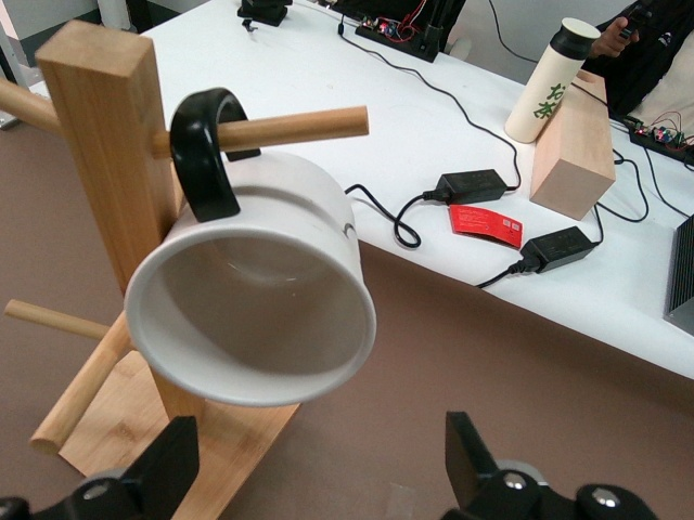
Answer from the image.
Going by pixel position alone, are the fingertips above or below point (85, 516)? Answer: In the picture, the fingertips are above point (85, 516).
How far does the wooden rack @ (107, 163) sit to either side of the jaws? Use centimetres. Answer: Estimate: 7.5cm to the left.
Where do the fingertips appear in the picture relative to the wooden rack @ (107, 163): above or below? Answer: The fingertips appear below the wooden rack @ (107, 163) in the picture.
